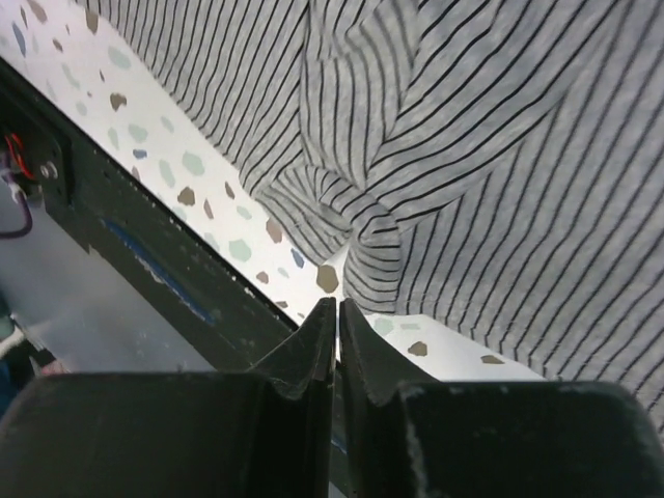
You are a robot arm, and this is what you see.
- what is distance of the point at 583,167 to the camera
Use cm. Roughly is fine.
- Roughly 13 centimetres.
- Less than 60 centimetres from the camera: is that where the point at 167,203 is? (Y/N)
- Y.
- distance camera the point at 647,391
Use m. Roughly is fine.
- Roughly 0.15 metres.
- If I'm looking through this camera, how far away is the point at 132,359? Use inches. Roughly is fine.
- Roughly 18 inches.
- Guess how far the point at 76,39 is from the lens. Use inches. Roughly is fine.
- Roughly 10 inches.
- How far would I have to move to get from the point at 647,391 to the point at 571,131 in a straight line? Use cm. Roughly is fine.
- Roughly 10 centimetres.
